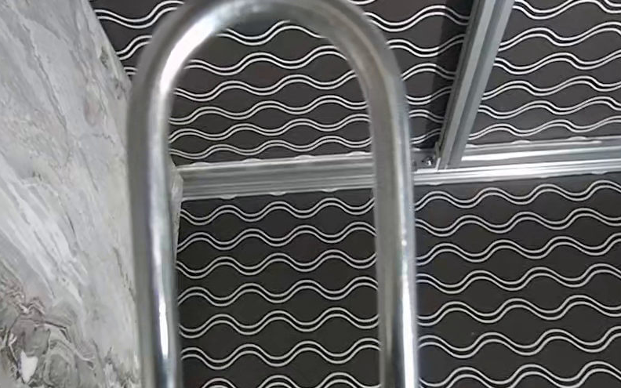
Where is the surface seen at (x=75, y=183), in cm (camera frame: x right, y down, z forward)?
(-20.0, -0.8, 44.1)

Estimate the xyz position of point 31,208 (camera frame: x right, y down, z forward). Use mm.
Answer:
(-203, 10, 376)

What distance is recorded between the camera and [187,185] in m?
0.812

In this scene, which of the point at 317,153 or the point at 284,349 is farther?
the point at 317,153

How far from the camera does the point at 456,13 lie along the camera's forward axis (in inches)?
23.27

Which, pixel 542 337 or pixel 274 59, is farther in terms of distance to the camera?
pixel 542 337

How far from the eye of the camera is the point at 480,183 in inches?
31.65

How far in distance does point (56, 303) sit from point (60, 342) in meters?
0.029

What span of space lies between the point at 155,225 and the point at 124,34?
552 mm

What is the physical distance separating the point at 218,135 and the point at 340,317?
292 millimetres

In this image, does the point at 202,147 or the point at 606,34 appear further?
the point at 202,147

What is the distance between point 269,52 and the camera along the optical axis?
24.55 inches

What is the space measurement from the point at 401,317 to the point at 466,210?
72.3cm

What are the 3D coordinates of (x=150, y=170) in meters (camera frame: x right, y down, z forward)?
(-0.026, -0.003, 0.084)

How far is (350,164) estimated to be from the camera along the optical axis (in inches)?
31.67

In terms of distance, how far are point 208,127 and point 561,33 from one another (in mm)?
450

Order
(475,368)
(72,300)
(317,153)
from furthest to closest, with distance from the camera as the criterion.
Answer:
(317,153) → (475,368) → (72,300)

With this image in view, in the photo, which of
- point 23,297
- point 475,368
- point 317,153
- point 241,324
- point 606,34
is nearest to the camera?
point 23,297

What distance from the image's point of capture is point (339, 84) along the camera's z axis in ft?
2.215

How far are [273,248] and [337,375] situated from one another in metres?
0.197

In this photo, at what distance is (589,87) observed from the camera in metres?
0.695

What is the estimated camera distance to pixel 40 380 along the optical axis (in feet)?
1.213

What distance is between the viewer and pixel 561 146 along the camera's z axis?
789 mm
